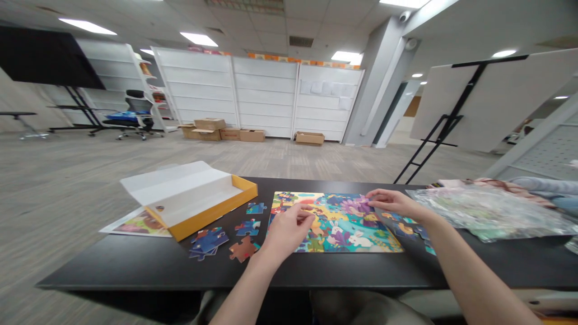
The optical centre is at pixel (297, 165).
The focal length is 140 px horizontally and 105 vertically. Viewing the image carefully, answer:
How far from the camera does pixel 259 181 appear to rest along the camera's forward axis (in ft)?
4.993

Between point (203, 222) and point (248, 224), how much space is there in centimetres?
10.0

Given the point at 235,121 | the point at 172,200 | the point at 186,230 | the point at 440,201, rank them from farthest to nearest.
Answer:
the point at 235,121, the point at 440,201, the point at 172,200, the point at 186,230

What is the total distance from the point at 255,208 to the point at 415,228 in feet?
1.464

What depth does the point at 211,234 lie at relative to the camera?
30.8 centimetres

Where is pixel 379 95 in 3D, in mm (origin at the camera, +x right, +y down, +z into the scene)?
(1431, -1615, 2445)

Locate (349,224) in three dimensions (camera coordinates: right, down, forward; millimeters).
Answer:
(133, 207, 366)

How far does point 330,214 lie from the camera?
39.9cm

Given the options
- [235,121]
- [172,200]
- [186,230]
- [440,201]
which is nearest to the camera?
[186,230]

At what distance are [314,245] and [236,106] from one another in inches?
122.47

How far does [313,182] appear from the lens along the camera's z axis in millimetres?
1686

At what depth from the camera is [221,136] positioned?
107.43 inches

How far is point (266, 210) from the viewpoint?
0.395m

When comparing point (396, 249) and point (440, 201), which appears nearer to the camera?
point (396, 249)

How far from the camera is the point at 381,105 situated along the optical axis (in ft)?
8.656

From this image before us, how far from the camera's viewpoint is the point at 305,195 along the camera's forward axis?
0.473 metres

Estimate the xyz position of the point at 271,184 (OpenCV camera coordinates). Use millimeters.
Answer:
(-294, 282, 1541)

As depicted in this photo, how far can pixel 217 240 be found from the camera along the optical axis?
0.293m

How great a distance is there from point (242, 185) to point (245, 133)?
8.450 ft

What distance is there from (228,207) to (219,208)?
26 mm

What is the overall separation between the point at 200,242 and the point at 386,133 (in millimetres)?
3709

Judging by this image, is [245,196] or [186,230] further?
[245,196]
